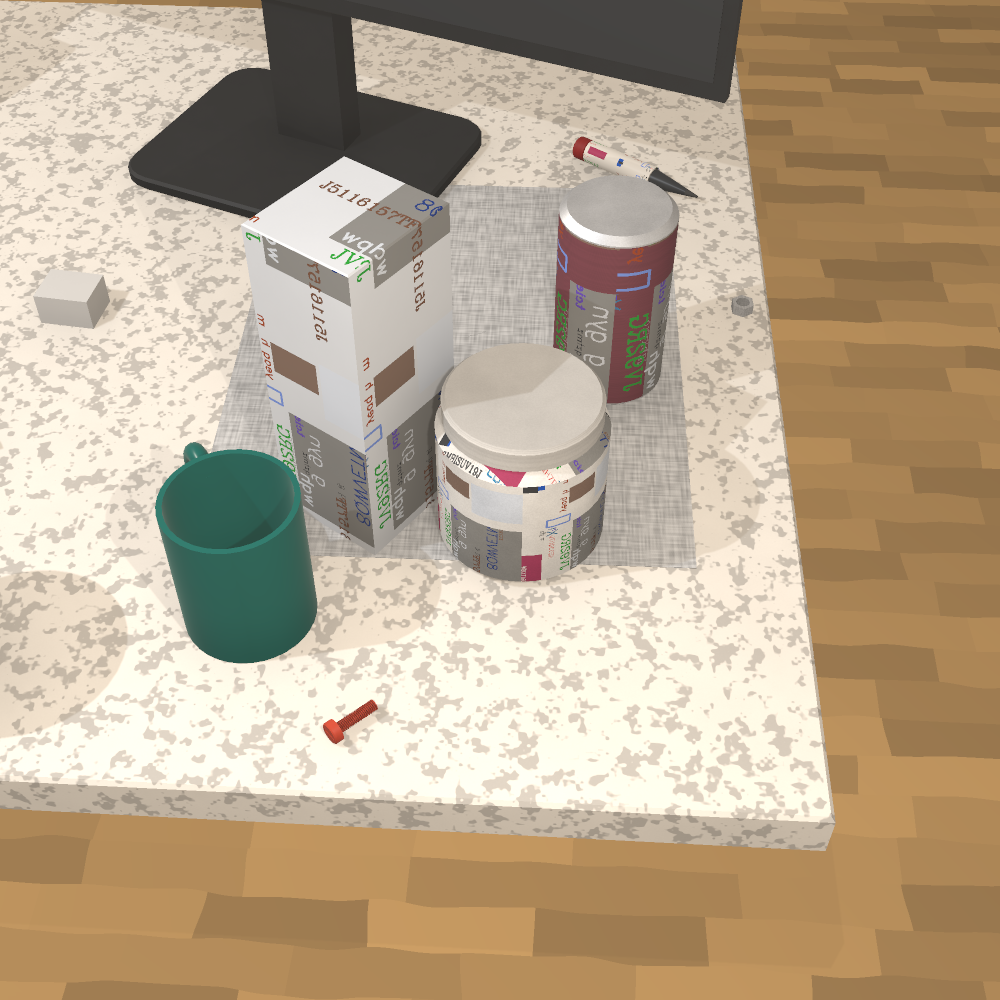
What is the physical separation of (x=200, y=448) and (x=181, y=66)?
0.53 m

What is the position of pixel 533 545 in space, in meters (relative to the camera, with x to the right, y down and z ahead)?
(0.017, 0.023, 0.682)

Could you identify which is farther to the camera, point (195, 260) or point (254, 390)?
point (195, 260)

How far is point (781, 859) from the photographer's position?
133.9 centimetres

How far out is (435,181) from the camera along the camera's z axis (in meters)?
0.95

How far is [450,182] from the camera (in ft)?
3.15

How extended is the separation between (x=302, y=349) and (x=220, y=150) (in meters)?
0.39

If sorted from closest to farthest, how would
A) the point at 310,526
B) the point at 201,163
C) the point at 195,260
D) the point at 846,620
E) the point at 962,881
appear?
the point at 310,526
the point at 195,260
the point at 201,163
the point at 962,881
the point at 846,620

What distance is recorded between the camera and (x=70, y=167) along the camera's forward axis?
0.98 meters

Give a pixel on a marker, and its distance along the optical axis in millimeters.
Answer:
[625, 165], 957 millimeters

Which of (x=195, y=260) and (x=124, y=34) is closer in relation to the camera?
(x=195, y=260)

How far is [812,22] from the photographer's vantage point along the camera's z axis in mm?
2524

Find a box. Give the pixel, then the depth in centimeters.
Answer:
(355, 343), 61.4 centimeters

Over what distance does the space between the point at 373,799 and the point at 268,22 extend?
22.30 inches

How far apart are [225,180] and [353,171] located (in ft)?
1.11

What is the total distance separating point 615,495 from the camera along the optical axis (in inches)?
29.65

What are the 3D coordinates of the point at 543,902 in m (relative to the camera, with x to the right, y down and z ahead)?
(0.042, 0.392, 1.307)

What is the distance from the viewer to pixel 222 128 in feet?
3.27

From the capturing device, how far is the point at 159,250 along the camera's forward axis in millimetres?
909
